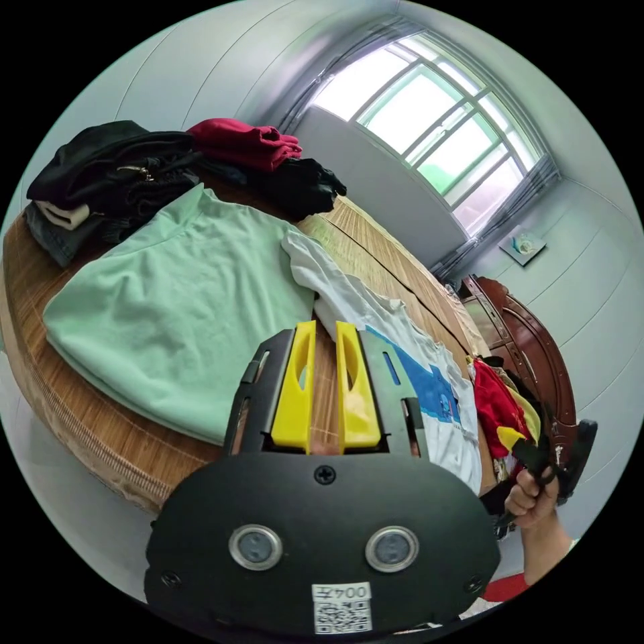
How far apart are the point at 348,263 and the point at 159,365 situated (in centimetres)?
55.4

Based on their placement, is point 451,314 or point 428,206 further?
point 428,206

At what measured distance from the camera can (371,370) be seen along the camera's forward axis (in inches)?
3.40

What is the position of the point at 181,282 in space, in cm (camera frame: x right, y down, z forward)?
(-18.7, -5.9, 20.4)

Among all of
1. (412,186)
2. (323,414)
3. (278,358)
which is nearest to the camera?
(278,358)

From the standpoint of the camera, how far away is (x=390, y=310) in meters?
0.558

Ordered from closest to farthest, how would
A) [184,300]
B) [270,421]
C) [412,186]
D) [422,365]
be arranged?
[270,421]
[184,300]
[422,365]
[412,186]

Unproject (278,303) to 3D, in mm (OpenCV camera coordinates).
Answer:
(-73, -39, 303)

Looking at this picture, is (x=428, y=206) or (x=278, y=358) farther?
(x=428, y=206)

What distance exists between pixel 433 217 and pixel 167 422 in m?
2.925

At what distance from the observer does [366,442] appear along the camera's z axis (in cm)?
6.0

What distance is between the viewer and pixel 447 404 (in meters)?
0.458

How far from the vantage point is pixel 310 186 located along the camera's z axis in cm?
47.8

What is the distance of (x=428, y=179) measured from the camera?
1753mm

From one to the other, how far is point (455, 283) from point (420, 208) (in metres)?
1.114

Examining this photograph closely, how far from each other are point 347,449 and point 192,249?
330 millimetres

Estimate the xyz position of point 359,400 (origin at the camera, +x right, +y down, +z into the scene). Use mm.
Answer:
(15, 30, 74)

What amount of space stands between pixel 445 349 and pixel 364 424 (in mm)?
809

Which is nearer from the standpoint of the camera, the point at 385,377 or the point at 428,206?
the point at 385,377

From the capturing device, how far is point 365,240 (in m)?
0.886

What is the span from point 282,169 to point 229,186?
0.168 metres

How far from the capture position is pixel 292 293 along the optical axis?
13.14 inches

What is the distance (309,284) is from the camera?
35.5 cm
